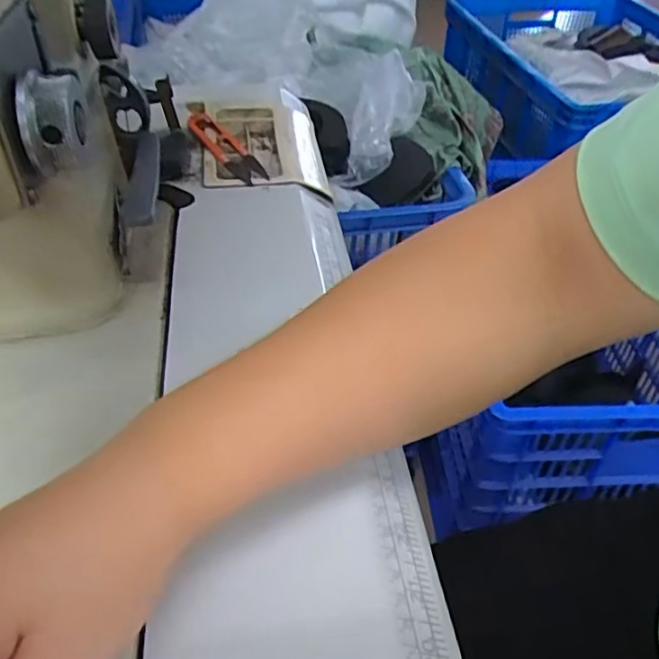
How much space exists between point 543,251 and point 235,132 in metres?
0.381

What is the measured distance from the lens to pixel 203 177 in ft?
1.584

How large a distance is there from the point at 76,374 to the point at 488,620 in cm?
31.1

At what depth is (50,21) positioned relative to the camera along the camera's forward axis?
0.318 meters

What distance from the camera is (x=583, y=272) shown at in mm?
256

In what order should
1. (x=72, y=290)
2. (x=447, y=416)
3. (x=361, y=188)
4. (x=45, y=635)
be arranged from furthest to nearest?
(x=361, y=188) > (x=72, y=290) > (x=447, y=416) > (x=45, y=635)

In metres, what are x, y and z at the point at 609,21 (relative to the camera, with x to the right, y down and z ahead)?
(0.796, -0.875, 1.748)

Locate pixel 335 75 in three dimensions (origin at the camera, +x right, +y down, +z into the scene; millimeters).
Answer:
(8, -336, 814)

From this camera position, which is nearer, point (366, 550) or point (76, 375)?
point (366, 550)

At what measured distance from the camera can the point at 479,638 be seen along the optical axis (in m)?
0.413

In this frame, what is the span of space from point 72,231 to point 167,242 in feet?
0.360

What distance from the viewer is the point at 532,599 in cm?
41.6

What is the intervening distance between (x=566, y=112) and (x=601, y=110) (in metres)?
0.073

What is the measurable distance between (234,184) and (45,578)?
0.339 meters

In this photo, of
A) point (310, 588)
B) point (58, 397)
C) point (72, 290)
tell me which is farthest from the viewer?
point (72, 290)

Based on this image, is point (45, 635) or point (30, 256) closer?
point (45, 635)

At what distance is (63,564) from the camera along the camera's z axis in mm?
195

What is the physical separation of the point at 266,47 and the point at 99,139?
52.4 centimetres

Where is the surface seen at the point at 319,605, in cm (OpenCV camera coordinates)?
(-0.4, 10.8, 24.1)

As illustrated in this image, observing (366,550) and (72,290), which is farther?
(72,290)

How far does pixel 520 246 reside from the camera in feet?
0.841

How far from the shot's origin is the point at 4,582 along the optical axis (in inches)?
7.32

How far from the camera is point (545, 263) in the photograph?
0.839 feet
